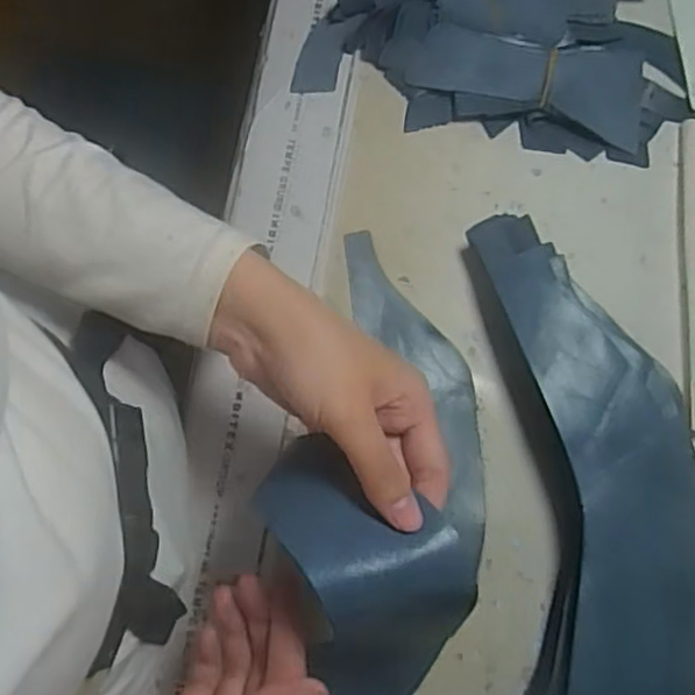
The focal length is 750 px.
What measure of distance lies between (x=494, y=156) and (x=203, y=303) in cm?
25.8

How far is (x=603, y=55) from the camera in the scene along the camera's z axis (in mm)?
488

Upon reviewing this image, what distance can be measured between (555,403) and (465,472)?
70mm

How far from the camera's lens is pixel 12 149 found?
1.079ft

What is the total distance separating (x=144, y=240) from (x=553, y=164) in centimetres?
29.2

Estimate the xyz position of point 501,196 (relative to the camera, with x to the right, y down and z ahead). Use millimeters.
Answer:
(100, -99, 490)

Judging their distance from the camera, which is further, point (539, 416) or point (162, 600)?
point (539, 416)

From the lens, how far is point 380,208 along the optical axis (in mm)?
483

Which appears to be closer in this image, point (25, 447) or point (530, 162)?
point (25, 447)

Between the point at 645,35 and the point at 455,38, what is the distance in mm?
139

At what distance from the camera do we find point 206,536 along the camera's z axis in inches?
17.15

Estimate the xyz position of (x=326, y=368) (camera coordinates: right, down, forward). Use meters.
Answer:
(-0.008, 0.008, 0.296)

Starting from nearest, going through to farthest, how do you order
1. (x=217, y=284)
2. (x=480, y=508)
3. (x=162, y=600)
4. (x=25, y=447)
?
(x=25, y=447), (x=217, y=284), (x=162, y=600), (x=480, y=508)

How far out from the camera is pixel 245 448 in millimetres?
450

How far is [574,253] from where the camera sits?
0.487m

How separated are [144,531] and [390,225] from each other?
0.796 ft

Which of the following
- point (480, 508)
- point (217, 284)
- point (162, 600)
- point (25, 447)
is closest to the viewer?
point (25, 447)

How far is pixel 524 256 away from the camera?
1.444ft

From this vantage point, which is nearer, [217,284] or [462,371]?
[217,284]

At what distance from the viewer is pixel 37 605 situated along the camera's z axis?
258mm

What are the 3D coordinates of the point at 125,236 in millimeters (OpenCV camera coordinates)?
(-95, -47, 321)

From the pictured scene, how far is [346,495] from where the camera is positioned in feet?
1.044

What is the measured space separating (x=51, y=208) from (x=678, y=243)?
0.380m
